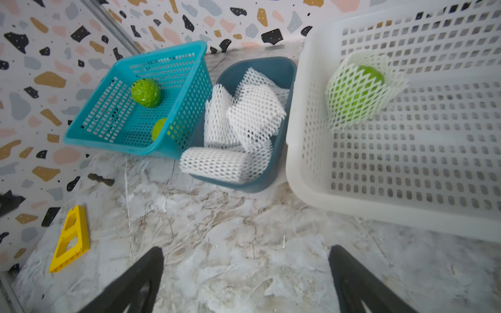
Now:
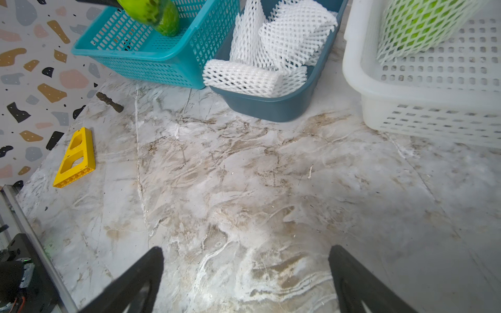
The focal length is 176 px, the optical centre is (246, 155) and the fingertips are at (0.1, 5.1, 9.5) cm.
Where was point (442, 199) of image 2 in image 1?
[394, 262]
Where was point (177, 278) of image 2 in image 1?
out of view
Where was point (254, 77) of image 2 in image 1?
[223, 165]
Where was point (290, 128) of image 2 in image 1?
[263, 196]
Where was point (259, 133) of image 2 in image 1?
[237, 203]
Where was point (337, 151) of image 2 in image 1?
[305, 218]
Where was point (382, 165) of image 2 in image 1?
[343, 231]
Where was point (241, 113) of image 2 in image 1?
[219, 185]
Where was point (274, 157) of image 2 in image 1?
[252, 227]
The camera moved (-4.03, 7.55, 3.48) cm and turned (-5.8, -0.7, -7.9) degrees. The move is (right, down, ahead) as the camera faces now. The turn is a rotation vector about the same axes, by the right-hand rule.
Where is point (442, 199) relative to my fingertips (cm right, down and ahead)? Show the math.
Same point in image 1: (394, 262)
Lens distortion: small
Corrected for the turn = (394, 262) rotated by (5.8, 0.7, 7.9) degrees = (375, 258)
Shift in x = 375 - 442 = -67 px
Pixels from centre = 375 - 246 = 129 px
Depth = (focal length × move right - pixels from centre × move ahead) / shift = (176 × (-4.03) - 129 × 3.48) / (-67) = (-709.28 - 448.92) / (-67) = -1158.2 / (-67) = 17.3 cm
Right of the camera ≈ 19.3 cm
Down from the camera ≈ 4.0 cm
Offset = (right, down, depth) - fingertips = (19.3, 4.0, 17.3) - (0.1, 5.1, 9.5) = (19.2, -1.1, 7.8) cm
If I closed now, would that point be between the fingertips? no
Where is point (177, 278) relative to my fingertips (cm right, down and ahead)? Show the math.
Same point in image 1: out of view, so can't triangulate
Depth by eye ≈ 23.0 cm
Right of the camera ≈ -9.1 cm
Down from the camera ≈ 15.0 cm
Offset = (right, down, depth) - fingertips = (-9.1, 15.0, 23.0) - (0.1, 5.1, 9.5) = (-9.2, 9.9, 13.5) cm
If I closed now, would that point be between the fingertips? no
